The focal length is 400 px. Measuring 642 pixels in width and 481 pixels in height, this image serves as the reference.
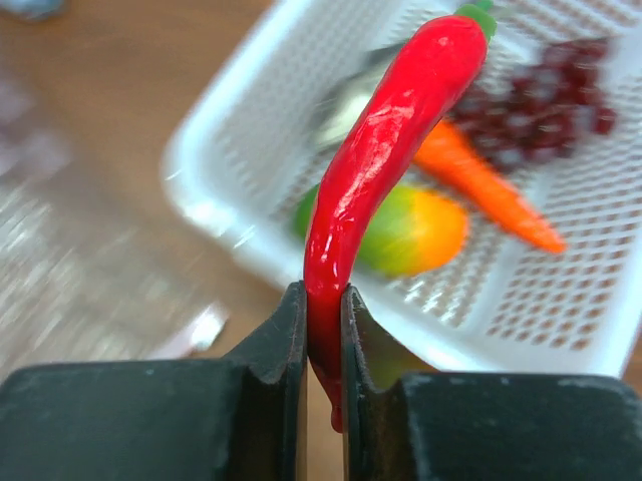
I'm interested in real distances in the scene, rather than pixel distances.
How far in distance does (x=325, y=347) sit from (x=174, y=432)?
10.2cm

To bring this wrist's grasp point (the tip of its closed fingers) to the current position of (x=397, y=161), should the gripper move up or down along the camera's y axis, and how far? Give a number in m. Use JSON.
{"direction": "up", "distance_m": 0.046}

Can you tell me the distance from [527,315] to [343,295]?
193mm

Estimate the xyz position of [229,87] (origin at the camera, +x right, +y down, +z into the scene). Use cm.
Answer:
(-5.5, -8.7, 21.5)

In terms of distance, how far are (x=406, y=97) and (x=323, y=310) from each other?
75mm

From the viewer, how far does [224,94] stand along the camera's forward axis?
214 mm

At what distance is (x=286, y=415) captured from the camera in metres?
0.07

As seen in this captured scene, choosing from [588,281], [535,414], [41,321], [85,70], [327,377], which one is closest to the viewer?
[535,414]

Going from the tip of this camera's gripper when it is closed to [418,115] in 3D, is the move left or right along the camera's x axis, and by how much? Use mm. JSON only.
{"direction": "right", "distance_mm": 31}

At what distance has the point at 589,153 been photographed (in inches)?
12.29

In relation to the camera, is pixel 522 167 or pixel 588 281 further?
pixel 522 167

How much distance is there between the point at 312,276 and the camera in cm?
13.0

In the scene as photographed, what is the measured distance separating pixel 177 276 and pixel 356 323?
22.4cm

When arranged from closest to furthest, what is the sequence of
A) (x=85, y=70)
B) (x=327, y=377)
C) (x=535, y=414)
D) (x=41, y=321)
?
(x=535, y=414), (x=327, y=377), (x=41, y=321), (x=85, y=70)

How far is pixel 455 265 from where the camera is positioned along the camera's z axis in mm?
311

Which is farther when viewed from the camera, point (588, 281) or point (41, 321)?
point (41, 321)

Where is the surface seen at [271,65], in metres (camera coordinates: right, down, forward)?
(-0.034, -0.108, 0.233)

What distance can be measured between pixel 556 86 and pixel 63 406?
0.35 m

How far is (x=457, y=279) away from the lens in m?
0.31

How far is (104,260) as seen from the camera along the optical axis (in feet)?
0.95

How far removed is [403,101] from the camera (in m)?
0.13

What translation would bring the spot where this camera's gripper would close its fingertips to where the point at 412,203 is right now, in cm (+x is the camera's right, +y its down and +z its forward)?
(5.8, -4.7, 11.6)

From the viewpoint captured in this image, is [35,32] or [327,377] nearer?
[327,377]

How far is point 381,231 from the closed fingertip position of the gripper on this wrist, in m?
0.12

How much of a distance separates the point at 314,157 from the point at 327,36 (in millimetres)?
88

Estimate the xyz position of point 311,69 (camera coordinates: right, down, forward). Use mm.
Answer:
(-12, -124, 275)

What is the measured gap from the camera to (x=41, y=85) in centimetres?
31.5
